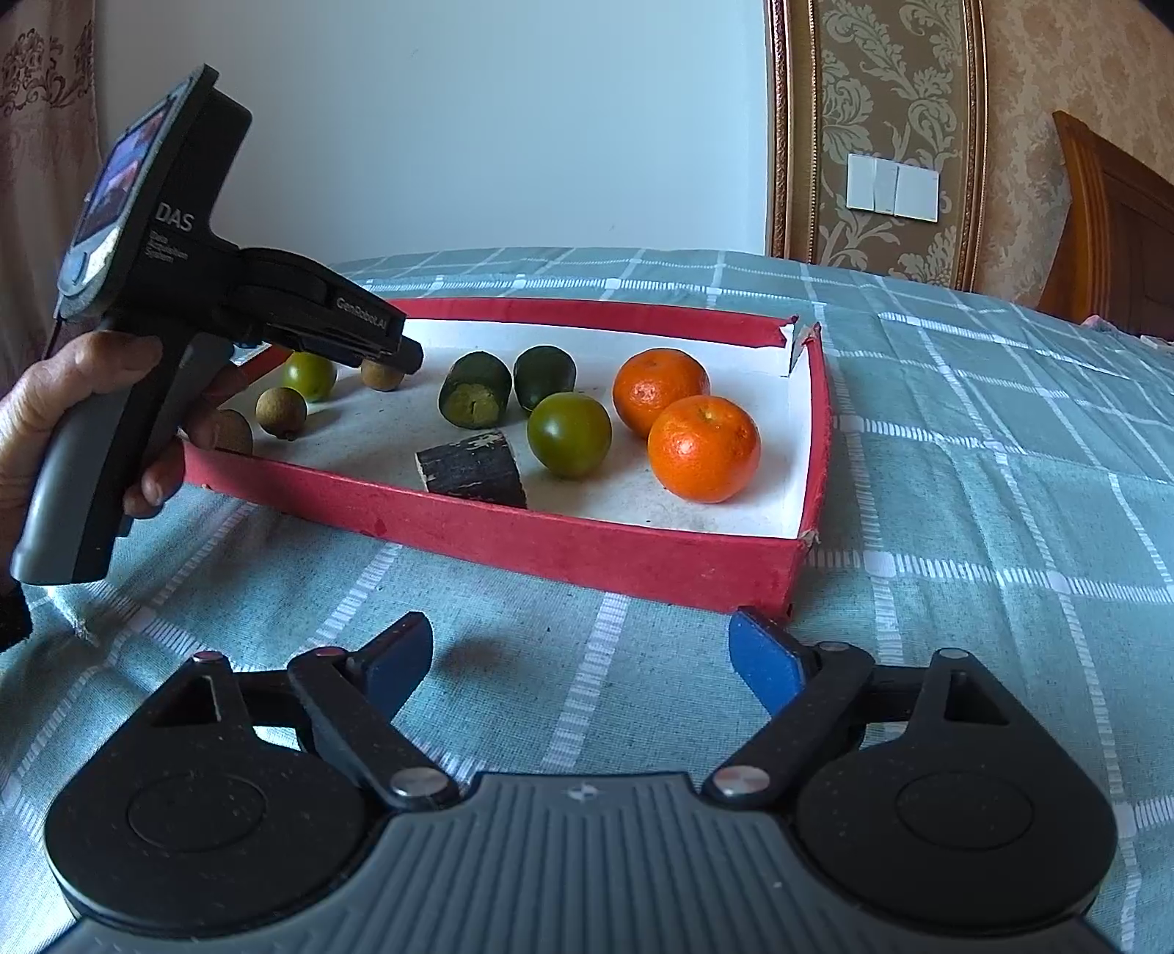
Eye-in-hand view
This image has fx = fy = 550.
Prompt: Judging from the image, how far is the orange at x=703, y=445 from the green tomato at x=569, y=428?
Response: Around 0.054 meters, point to point.

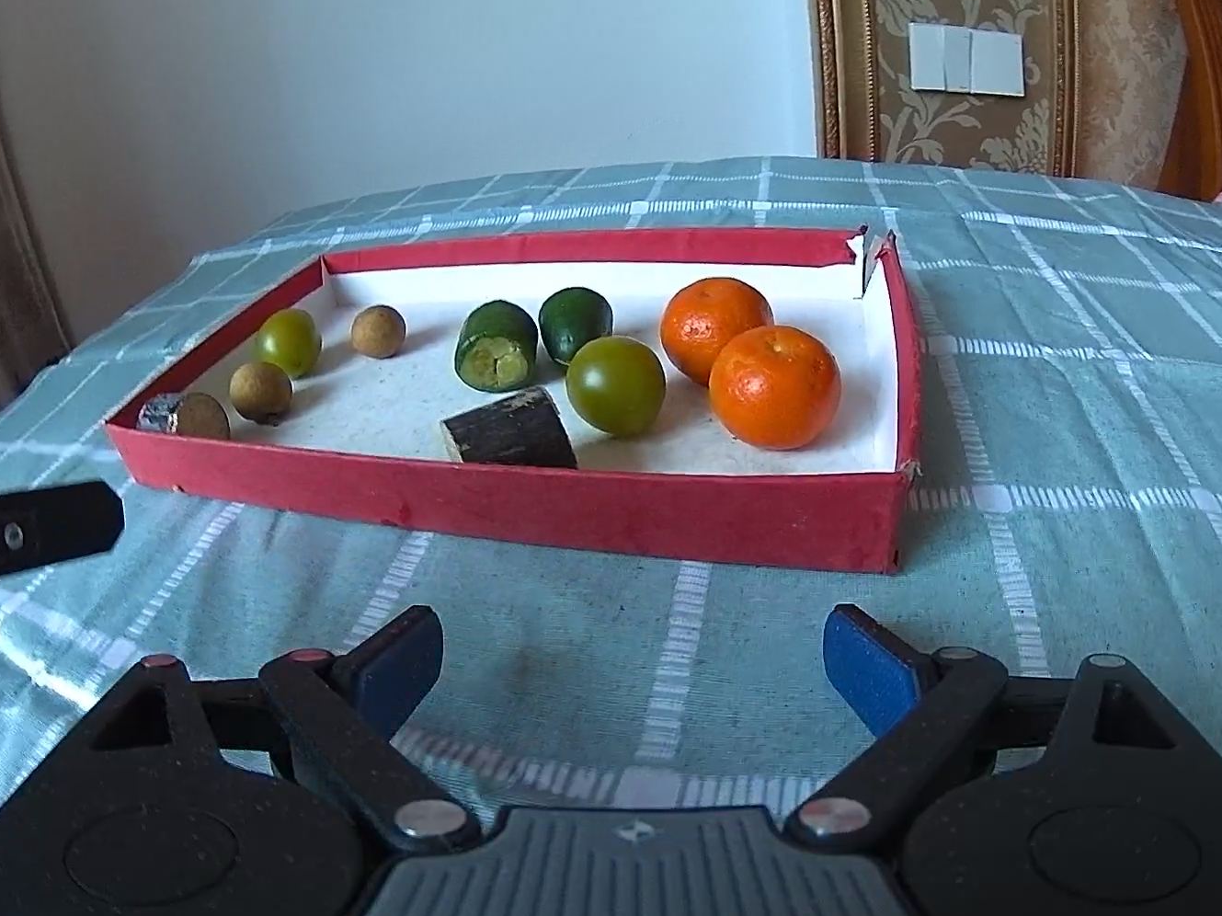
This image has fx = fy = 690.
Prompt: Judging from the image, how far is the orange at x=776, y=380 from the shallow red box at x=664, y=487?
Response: Around 0.064 meters, point to point.

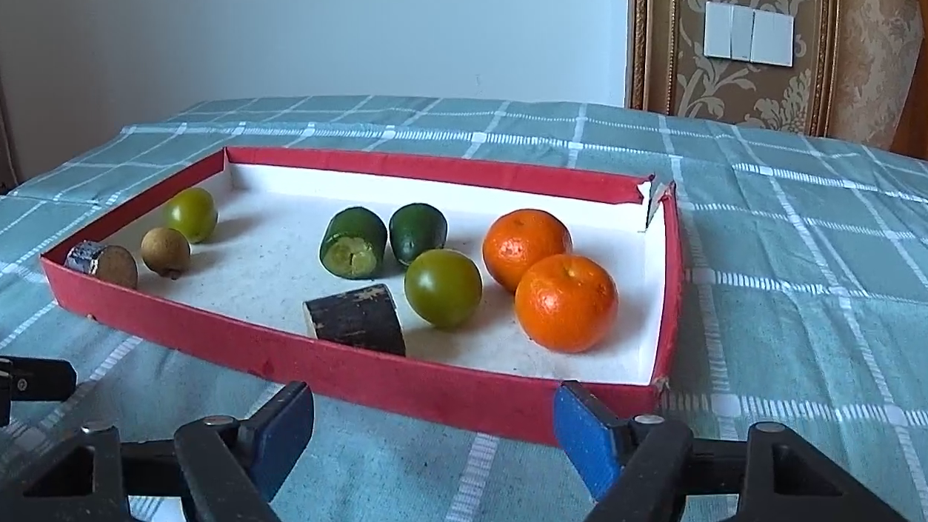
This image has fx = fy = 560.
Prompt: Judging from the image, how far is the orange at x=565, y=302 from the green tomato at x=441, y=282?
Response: Around 0.055 meters, point to point.

